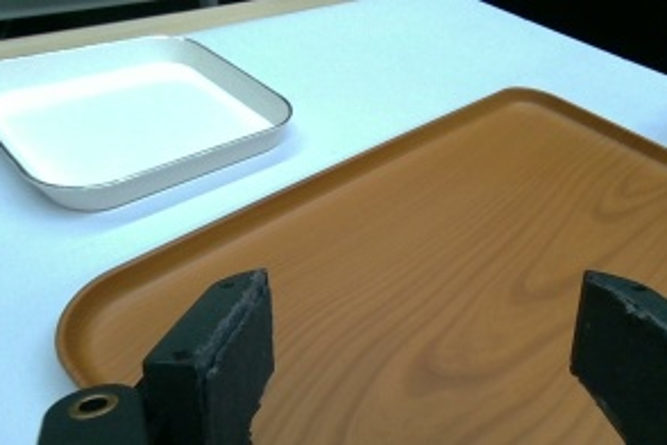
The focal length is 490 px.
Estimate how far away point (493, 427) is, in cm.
19.2
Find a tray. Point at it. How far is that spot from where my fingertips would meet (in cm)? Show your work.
Where the fingertips would meet: pixel (423, 305), depth ≈ 11.4 cm
Tray: pixel (114, 119), depth ≈ 30.8 cm
Ahead = object depth − fingertip depth = 30.8 − 11.4 = 19.4 cm
Right of the fingertips ≈ -17.8 cm
Down from the fingertips ≈ -10.4 cm
Straight-line distance = √(ahead² + right² + down²) = √(19.4² + (-17.8)² + (-10.4)²) = 28.3 cm
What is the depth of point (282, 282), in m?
0.23
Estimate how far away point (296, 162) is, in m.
0.31
